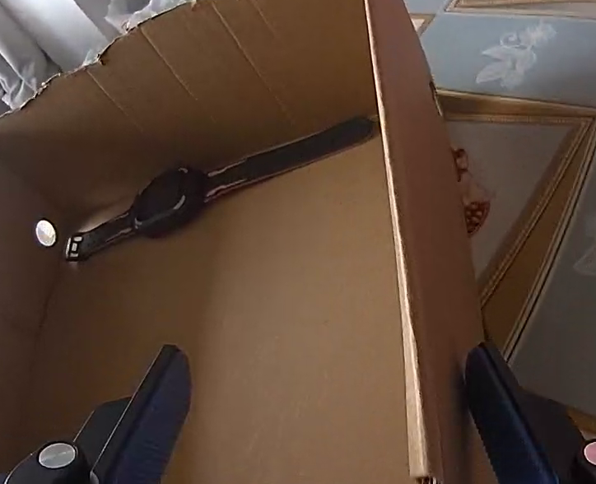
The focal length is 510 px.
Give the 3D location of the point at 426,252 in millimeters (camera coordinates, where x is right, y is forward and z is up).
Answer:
(30, 117, -2)

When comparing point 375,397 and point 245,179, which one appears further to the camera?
point 245,179

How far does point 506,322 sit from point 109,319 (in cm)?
22.7

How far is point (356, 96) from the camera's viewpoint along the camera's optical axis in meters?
0.27

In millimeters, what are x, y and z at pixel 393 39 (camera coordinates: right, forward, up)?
(33, 166, 71)

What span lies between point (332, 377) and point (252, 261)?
8.1 cm

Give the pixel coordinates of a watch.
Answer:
(173,203)

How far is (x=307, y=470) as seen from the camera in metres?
0.19

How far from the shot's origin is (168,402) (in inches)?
3.93

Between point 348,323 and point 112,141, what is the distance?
7.44 inches

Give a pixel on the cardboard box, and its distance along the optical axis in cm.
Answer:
[235, 314], 25.1 cm

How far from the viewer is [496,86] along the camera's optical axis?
0.815 feet

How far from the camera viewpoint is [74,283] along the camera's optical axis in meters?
0.33

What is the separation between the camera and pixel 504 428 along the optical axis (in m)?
0.09

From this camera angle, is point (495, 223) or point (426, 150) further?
point (495, 223)

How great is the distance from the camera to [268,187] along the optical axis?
0.29 meters

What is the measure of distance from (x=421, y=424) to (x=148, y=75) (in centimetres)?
24.2

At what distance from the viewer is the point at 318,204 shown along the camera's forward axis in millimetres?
263

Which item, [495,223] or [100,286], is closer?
[495,223]
